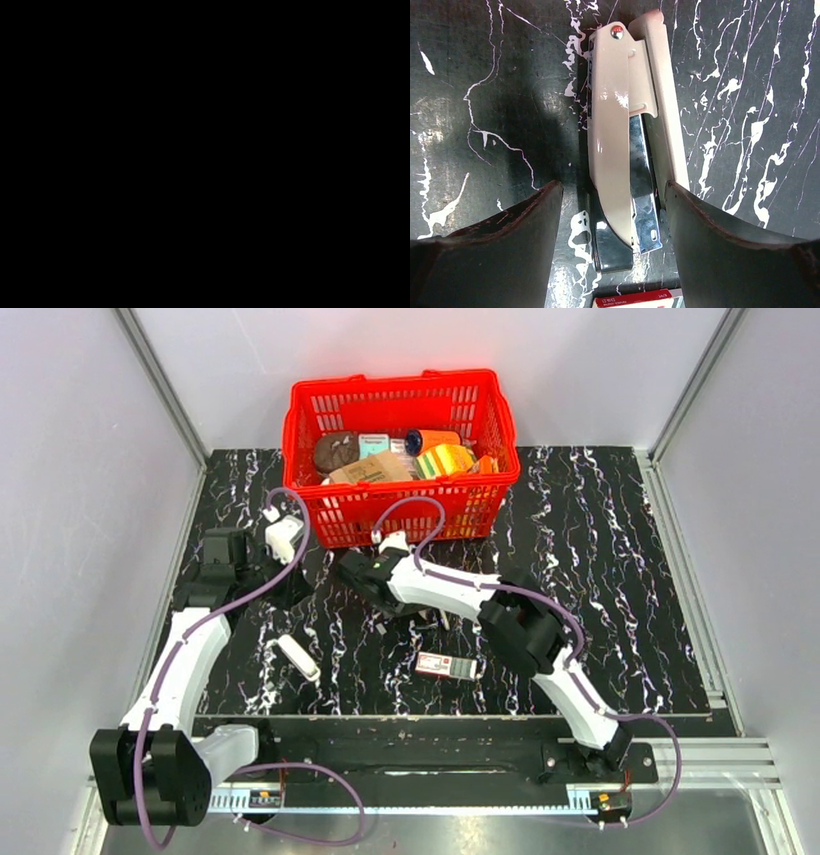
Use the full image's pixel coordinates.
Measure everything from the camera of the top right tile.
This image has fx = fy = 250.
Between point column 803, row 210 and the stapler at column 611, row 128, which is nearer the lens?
the stapler at column 611, row 128
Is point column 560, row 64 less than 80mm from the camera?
no
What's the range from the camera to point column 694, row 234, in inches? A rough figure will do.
4in
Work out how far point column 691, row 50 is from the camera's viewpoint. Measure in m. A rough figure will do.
0.16m
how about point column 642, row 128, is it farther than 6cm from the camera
yes
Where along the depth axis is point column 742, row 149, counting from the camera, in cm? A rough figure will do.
20cm
